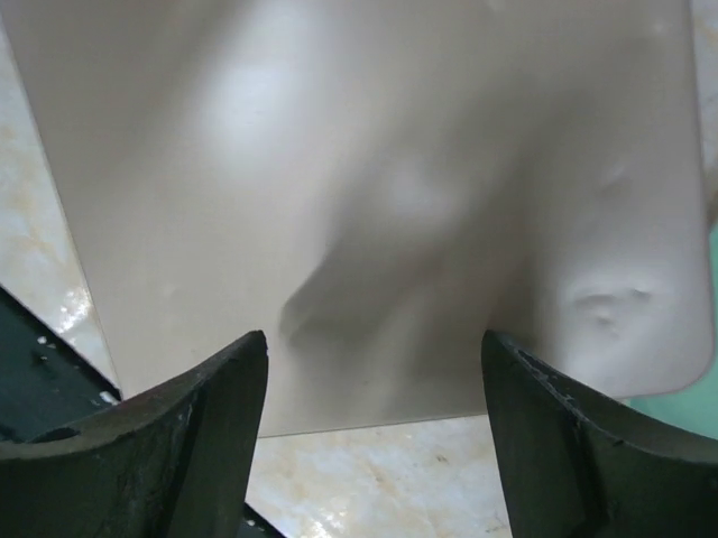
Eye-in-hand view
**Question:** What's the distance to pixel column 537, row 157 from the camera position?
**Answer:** 13.6 centimetres

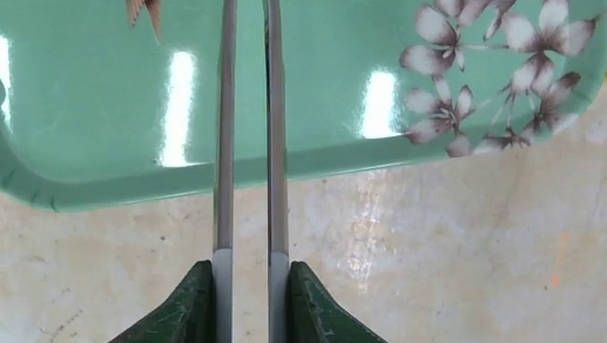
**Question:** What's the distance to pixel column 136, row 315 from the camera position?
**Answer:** 27.5 centimetres

